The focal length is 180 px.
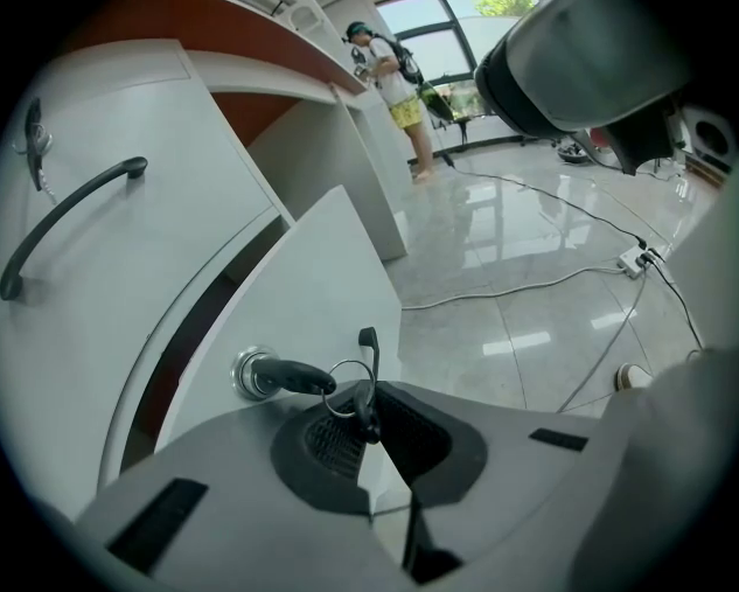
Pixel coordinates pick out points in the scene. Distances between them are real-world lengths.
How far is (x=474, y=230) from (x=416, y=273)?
36.4 centimetres

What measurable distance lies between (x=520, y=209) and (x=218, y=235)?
3.642 ft

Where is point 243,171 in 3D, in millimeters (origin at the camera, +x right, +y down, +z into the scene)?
(-121, -119, 126)

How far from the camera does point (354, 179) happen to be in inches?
22.54

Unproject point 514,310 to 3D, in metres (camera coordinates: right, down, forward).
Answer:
(0.413, 0.041, 0.419)

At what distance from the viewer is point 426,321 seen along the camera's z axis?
0.531 m

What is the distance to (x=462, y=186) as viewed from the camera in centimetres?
109.2

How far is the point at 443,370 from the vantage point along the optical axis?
1.357 ft

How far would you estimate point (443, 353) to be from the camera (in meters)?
0.444

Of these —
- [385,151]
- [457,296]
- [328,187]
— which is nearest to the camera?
[457,296]

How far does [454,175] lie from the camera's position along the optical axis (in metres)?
1.305

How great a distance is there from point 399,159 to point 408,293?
1.257m

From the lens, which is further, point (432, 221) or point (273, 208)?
point (432, 221)

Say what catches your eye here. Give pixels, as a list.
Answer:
- key (287, 376)
- distant person (398, 79)

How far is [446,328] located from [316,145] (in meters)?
0.741

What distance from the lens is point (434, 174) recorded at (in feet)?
5.038

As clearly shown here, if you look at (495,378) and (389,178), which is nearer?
(495,378)

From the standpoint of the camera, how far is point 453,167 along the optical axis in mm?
1497
